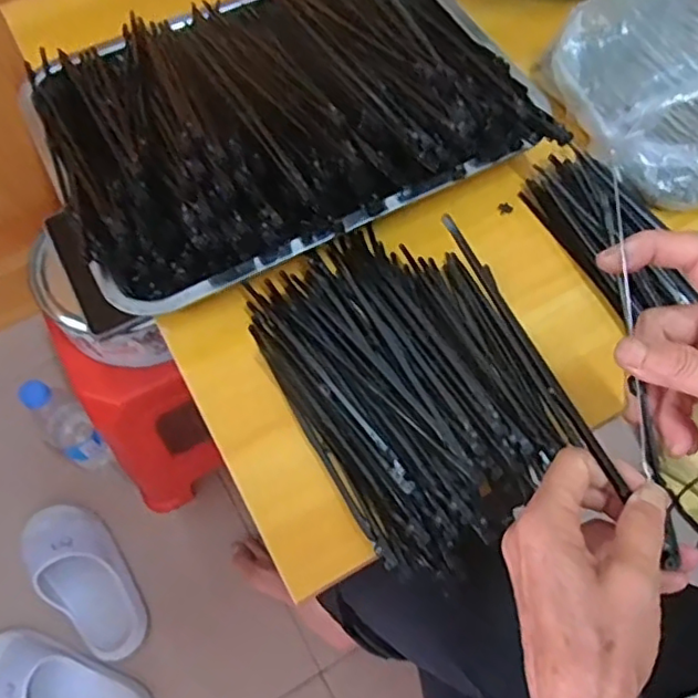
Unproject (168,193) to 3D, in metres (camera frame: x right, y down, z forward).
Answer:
(-0.116, -0.101, 0.436)

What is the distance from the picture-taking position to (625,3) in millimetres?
532

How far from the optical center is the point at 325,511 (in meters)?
0.396

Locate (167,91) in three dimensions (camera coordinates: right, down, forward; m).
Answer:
(-0.128, -0.182, 0.481)

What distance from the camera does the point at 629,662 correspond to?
0.232 metres

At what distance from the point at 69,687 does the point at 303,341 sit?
628 mm

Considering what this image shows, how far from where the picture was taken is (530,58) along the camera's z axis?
0.559 m

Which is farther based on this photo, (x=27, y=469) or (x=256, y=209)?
(x=27, y=469)

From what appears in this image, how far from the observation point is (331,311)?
436 mm

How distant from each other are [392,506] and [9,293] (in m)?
0.825

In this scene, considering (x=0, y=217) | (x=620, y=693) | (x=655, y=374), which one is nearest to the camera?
(x=620, y=693)

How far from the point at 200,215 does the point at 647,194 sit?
32.1 centimetres

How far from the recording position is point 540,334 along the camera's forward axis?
1.489ft

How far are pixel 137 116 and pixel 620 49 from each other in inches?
15.13

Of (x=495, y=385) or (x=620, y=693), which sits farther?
(x=495, y=385)

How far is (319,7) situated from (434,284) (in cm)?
23.0

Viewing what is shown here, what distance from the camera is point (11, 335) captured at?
105.7 cm

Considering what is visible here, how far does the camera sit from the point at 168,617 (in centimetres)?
93.7

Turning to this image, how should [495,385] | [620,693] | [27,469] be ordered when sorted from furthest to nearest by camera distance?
[27,469] > [495,385] > [620,693]

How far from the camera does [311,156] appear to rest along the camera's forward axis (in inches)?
17.20

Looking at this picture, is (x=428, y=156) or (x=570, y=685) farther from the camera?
(x=428, y=156)

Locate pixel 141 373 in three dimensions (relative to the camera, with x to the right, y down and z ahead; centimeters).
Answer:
(-22.3, 2.7, 71.7)

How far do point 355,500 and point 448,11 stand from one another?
406 mm
